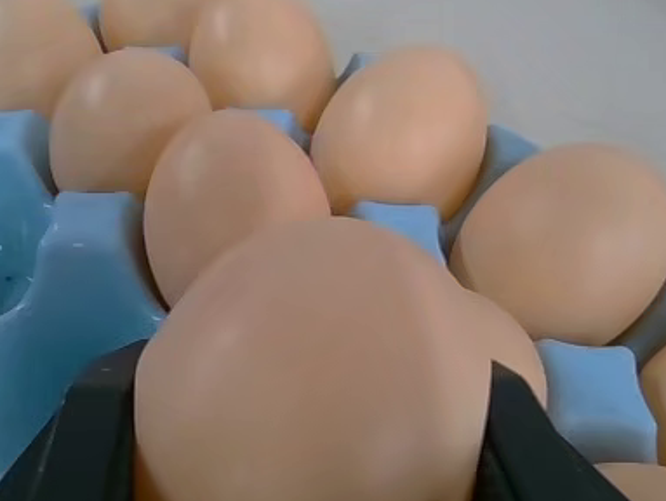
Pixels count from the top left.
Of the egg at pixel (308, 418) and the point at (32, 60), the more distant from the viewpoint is the point at (32, 60).
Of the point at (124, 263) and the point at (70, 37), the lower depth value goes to the point at (124, 263).
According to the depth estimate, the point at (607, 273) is 0.139 m from the camera.
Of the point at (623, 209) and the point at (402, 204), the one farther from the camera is the point at (402, 204).
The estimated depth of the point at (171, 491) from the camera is 0.063 m.
